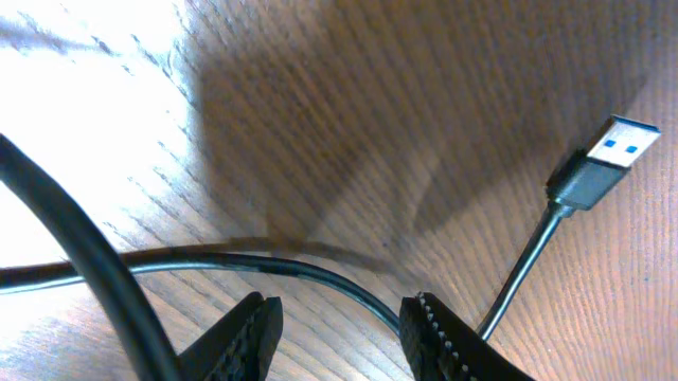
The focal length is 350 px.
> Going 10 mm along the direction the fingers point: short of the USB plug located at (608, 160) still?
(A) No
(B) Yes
(B)
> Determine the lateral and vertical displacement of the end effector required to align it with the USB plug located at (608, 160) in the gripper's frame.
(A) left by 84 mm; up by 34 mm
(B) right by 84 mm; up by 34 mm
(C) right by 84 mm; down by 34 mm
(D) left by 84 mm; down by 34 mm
(B)
